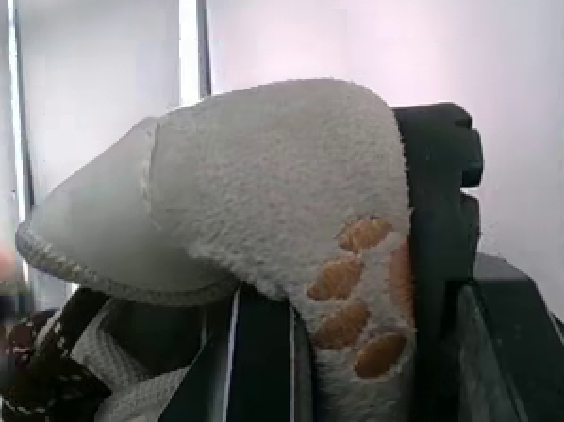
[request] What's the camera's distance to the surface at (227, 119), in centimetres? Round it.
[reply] About 9 centimetres.
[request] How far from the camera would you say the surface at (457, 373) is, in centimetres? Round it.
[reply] About 8 centimetres.
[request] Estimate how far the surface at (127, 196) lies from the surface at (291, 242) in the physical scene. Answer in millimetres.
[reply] About 24 millimetres.
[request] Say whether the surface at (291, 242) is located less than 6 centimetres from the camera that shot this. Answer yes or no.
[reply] No.
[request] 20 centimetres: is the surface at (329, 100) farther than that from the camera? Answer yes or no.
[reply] No.
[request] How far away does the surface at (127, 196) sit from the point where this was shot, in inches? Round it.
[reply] About 4 inches.
